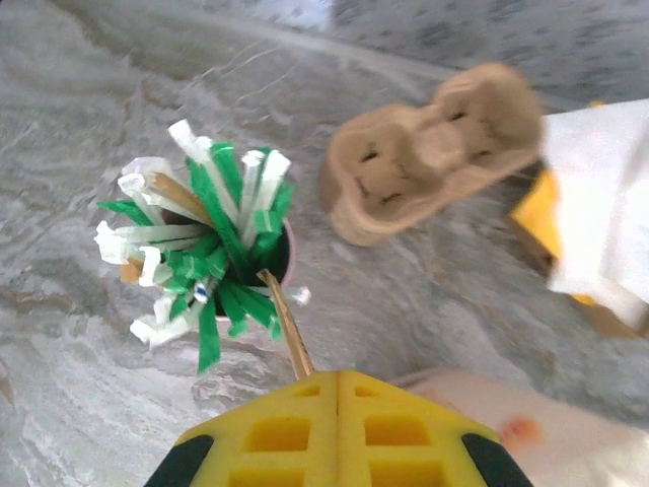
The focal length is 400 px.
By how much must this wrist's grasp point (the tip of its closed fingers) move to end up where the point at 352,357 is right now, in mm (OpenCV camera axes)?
(25, 93, 358)

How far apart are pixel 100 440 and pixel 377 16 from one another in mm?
565

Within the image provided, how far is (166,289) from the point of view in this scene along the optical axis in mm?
225

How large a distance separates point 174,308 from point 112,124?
31.4 cm

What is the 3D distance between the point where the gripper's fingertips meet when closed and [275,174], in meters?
0.18

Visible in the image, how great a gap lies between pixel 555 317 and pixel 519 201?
154 millimetres

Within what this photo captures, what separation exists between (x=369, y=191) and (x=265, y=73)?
0.22m

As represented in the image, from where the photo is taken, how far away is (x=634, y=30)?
1.494ft

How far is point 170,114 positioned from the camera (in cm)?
46.2

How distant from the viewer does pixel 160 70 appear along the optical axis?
47.0cm

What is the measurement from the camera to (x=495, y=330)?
0.48 m

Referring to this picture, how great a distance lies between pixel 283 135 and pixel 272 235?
236 millimetres

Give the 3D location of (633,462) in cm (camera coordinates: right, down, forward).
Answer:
(17.4, 12.5, 22.6)

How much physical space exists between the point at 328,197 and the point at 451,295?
20.5cm

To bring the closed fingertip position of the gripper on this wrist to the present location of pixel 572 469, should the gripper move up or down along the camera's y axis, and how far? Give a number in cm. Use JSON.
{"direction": "down", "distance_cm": 8.2}

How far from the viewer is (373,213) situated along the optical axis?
1.195 feet

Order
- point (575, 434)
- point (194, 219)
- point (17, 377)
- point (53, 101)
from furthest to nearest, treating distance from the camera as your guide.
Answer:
point (53, 101)
point (17, 377)
point (194, 219)
point (575, 434)

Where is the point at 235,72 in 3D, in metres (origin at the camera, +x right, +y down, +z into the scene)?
(-0.115, -0.210, 0.485)

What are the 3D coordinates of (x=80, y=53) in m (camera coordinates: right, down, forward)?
(-0.289, -0.222, 0.457)

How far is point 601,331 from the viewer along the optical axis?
1.630 ft

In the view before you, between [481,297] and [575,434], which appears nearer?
[575,434]

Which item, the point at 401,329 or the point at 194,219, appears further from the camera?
the point at 401,329

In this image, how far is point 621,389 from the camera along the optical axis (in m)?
0.50

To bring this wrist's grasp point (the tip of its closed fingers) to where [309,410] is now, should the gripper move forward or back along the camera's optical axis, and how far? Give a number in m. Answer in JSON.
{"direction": "back", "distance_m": 0.021}

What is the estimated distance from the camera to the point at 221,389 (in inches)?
16.61

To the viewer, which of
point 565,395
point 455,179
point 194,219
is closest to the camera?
point 194,219
